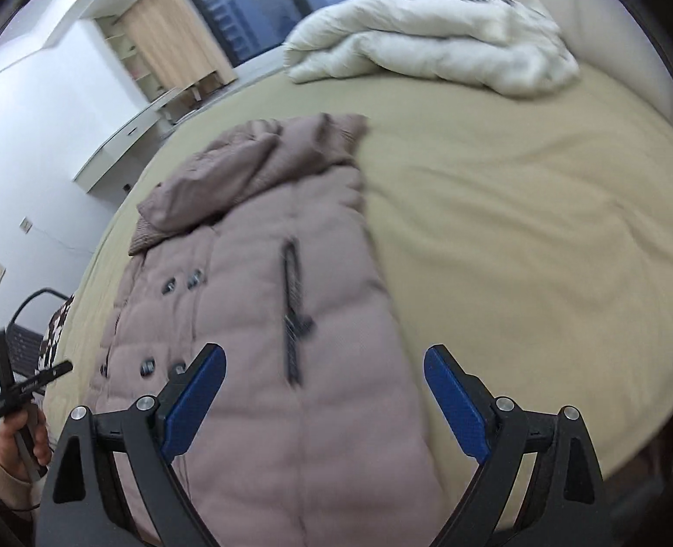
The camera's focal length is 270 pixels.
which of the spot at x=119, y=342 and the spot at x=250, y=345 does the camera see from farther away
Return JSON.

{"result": "spot at x=119, y=342"}

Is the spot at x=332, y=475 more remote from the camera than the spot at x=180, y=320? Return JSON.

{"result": false}

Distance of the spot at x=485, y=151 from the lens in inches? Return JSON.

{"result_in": 13.4}

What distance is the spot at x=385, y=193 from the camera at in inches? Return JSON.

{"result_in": 12.9}

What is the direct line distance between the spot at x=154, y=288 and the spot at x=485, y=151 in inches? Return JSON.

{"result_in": 22.1}

